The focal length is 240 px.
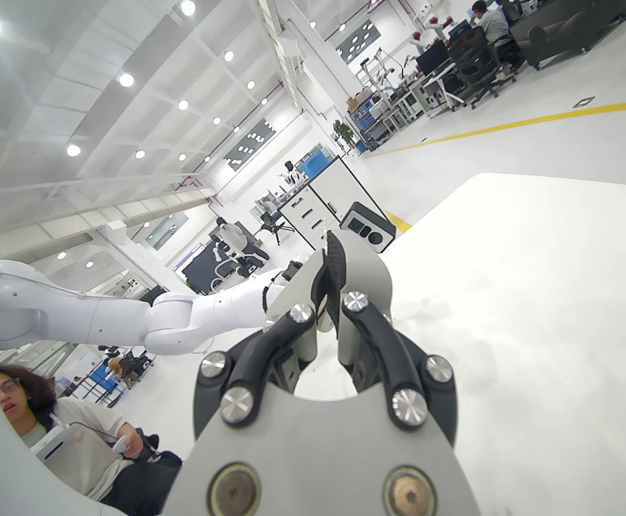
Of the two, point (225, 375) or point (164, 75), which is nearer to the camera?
point (225, 375)

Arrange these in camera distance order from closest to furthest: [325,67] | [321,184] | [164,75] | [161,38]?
[321,184], [161,38], [164,75], [325,67]

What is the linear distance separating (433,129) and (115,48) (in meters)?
4.927

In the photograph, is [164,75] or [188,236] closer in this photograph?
[164,75]

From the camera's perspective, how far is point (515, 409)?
188 millimetres

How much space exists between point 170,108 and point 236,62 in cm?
164.2

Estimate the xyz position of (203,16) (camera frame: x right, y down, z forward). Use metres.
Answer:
(-1.730, -3.365, 3.208)

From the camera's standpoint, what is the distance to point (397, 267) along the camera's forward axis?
1.611 ft

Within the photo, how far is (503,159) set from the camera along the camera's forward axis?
1.891 meters

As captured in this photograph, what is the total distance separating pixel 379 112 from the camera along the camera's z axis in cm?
549.0

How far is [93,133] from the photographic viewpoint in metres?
3.332

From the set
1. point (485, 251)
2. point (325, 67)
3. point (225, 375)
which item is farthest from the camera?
point (325, 67)

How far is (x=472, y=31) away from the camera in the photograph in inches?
116.06

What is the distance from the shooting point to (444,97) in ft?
13.406

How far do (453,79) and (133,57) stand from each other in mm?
4792

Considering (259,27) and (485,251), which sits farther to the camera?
(259,27)

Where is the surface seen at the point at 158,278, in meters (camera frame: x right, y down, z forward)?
(-3.170, 0.689, 4.466)

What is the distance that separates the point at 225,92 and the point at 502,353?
6.361 meters

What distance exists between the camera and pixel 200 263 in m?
4.777

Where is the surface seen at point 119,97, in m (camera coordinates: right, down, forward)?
(-3.000, -2.184, 3.232)

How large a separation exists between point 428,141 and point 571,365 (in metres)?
4.373

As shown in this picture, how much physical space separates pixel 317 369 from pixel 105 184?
5.842m

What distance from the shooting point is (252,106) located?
236.99 inches
